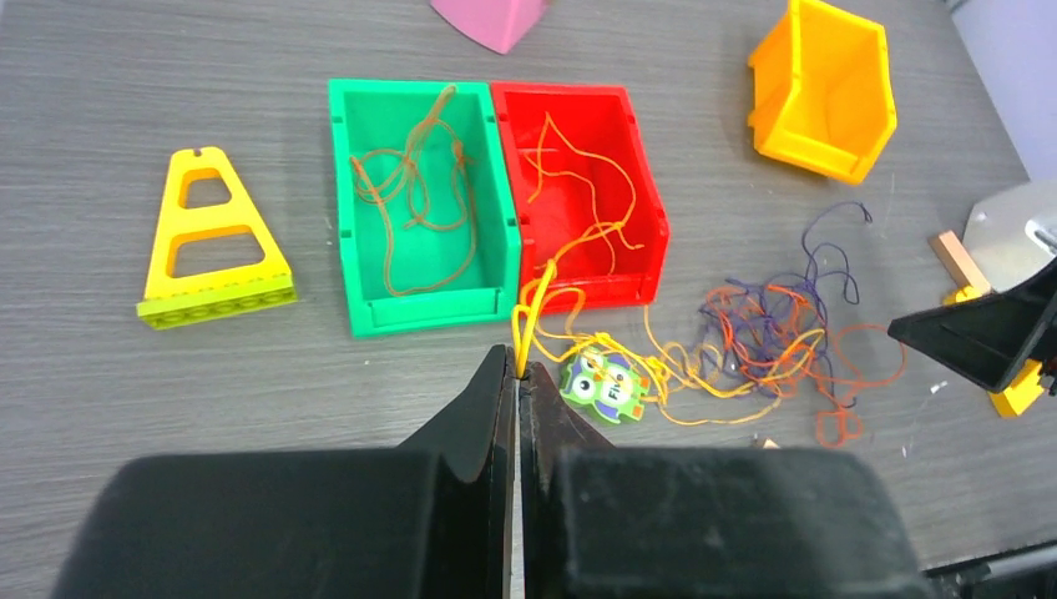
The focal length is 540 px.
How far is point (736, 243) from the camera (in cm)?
53.2
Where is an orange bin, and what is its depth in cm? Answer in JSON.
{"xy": [824, 111], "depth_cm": 63.1}
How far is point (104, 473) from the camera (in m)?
0.339
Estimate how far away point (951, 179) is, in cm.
65.2
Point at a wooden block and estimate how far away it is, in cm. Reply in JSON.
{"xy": [949, 248], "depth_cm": 59.0}
